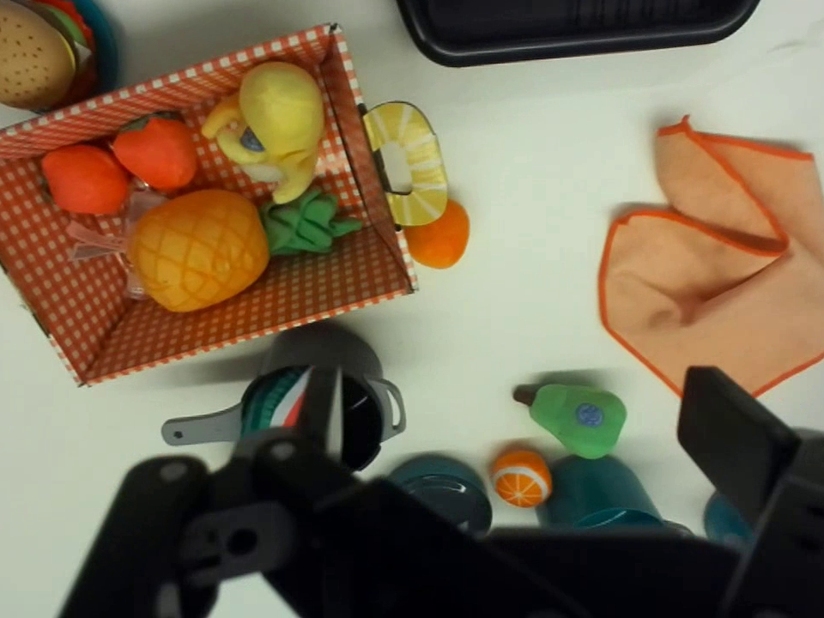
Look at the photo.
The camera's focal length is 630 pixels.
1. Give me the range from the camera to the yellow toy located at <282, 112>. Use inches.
14.1 inches
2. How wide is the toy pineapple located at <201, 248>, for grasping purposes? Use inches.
3.7 inches
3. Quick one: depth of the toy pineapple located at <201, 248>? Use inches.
16.6 inches
